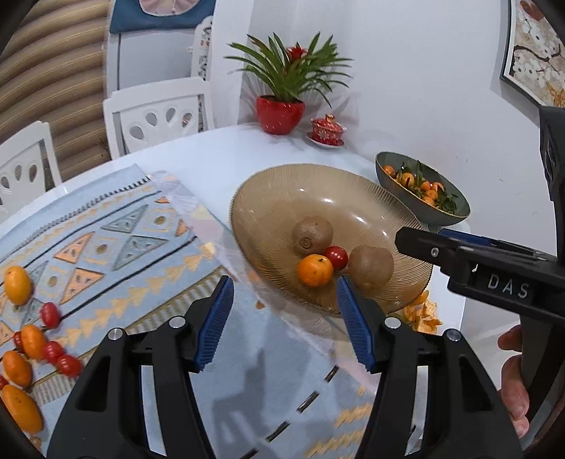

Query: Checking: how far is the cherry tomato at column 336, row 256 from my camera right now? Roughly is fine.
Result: 28 cm.
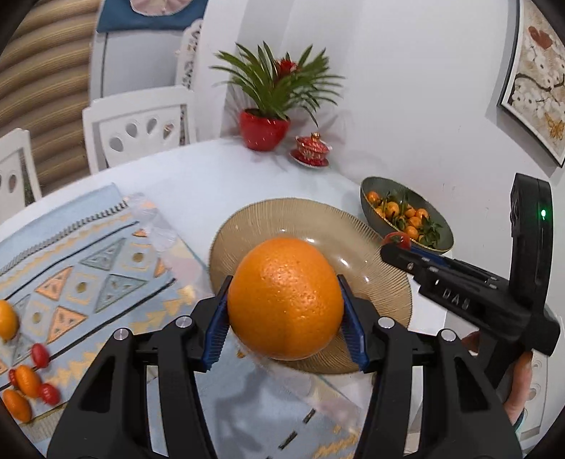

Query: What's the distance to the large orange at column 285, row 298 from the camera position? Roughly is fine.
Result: 8 cm.
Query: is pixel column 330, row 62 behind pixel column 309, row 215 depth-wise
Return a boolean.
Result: True
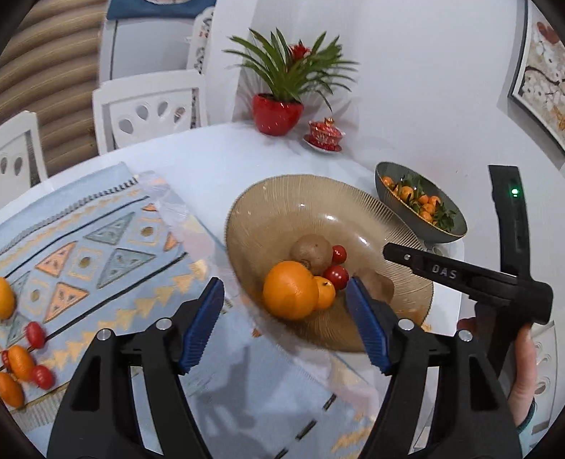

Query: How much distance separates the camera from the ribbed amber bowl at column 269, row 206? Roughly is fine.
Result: 31 cm.
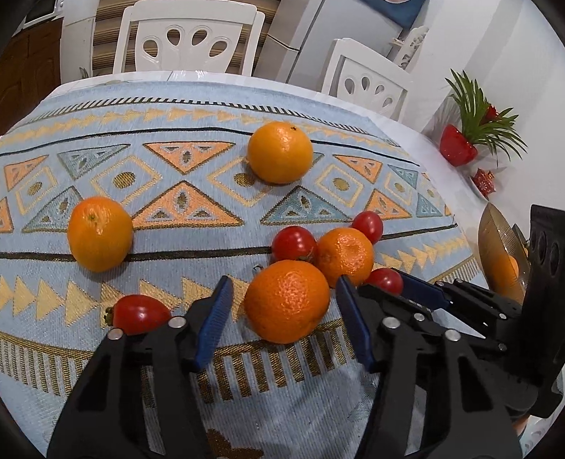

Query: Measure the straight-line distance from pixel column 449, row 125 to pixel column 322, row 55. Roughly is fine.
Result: 67 cm.
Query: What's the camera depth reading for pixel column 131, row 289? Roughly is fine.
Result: 10 cm.
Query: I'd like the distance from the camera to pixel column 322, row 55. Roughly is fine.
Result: 82 cm.
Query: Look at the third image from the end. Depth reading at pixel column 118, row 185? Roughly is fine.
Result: 38 cm.
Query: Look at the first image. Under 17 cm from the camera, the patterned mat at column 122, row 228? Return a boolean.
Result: False
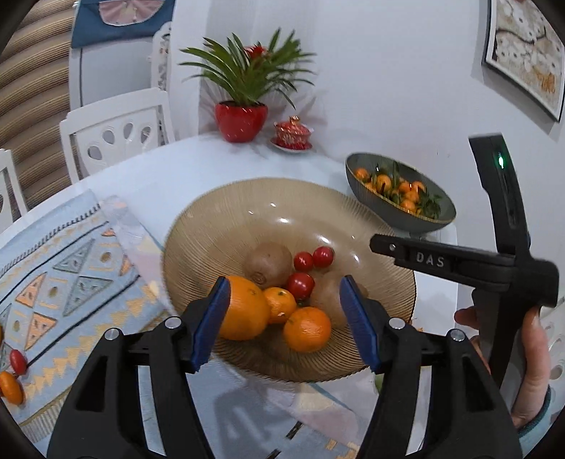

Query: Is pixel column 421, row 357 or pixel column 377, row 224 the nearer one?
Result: Pixel column 421, row 357.
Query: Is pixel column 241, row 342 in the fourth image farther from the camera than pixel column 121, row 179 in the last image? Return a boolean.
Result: False
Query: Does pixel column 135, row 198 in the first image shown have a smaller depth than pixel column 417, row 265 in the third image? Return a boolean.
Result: False
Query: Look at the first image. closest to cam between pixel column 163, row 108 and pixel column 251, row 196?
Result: Pixel column 251, row 196.
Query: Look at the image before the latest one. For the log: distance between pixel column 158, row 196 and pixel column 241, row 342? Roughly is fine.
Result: 11 cm.
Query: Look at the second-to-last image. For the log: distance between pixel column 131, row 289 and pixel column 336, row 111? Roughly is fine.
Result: 43 cm.
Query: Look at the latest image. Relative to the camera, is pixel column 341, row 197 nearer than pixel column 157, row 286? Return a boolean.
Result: False
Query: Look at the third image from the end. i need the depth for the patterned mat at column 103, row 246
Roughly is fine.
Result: 22 cm.
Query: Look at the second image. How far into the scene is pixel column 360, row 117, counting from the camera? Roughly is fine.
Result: 56 cm.
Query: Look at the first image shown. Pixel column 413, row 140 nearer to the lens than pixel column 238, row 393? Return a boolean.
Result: False
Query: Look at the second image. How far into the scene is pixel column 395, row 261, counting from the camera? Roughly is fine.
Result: 17 cm.
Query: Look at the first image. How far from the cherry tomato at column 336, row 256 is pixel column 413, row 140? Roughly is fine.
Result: 48 cm.
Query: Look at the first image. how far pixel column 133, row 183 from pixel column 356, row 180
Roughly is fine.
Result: 42 cm.
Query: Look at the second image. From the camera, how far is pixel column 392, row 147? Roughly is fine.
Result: 54 cm.
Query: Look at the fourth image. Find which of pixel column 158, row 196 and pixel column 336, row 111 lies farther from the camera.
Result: Pixel column 336, row 111.
